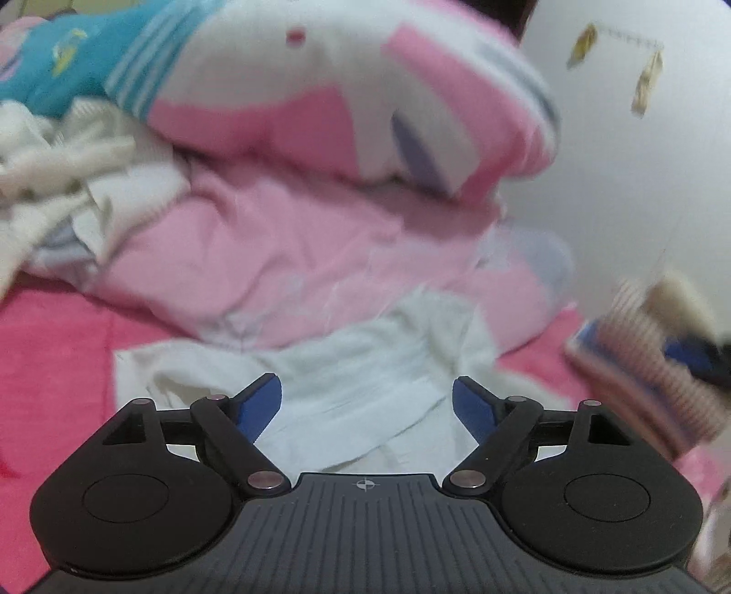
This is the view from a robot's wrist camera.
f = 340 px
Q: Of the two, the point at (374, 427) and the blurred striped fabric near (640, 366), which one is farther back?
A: blurred striped fabric near (640, 366)
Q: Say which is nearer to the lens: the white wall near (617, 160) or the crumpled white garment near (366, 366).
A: crumpled white garment
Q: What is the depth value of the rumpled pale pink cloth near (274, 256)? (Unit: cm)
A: 33.0
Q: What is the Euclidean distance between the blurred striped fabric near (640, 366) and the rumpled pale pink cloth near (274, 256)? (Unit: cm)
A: 51.5
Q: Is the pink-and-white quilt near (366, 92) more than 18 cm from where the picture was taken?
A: Yes
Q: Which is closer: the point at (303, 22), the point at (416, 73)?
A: point at (303, 22)
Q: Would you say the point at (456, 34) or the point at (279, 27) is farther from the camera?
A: point at (456, 34)
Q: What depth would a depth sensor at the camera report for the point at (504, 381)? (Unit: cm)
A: 33.1
